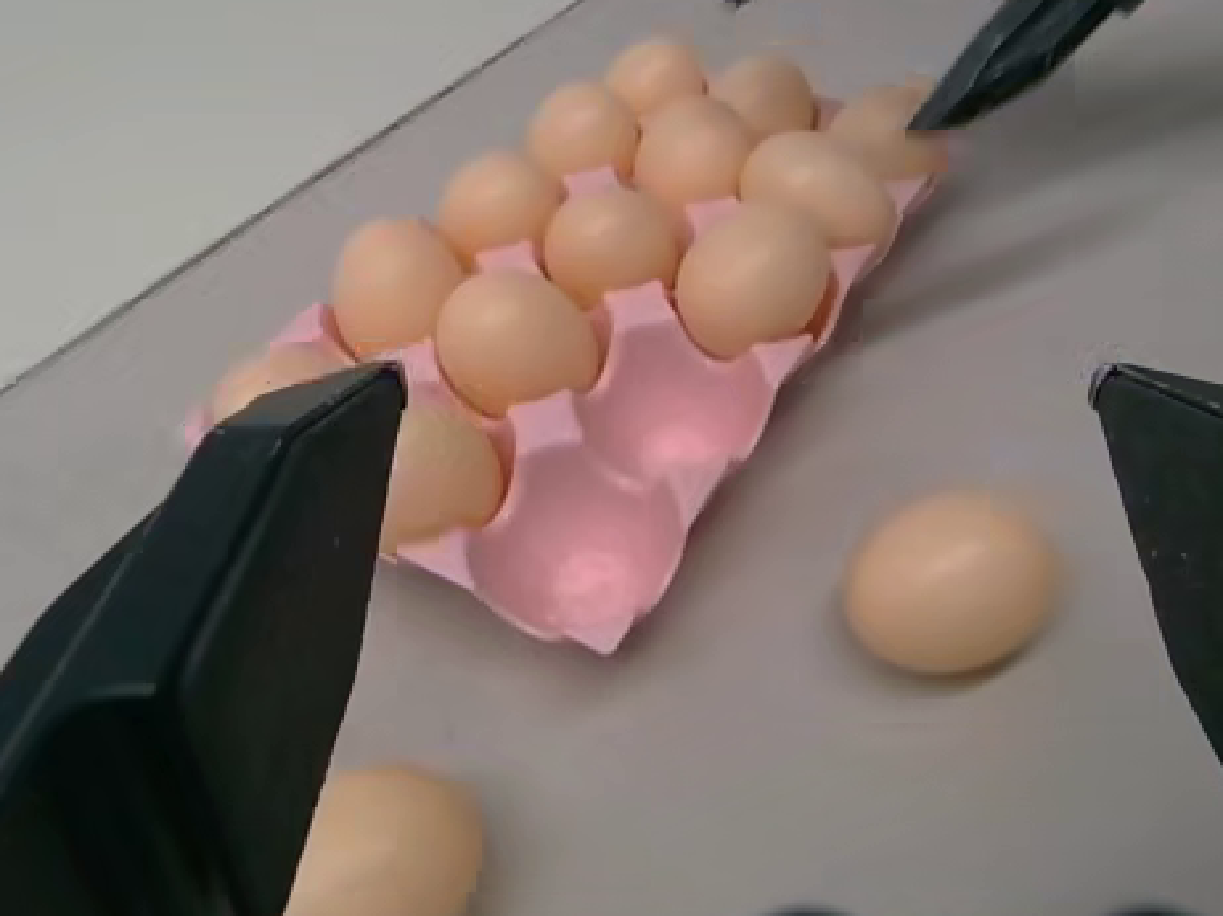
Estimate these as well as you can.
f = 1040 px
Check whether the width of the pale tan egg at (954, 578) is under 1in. No.
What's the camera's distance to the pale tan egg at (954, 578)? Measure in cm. Roughly 21.0cm.
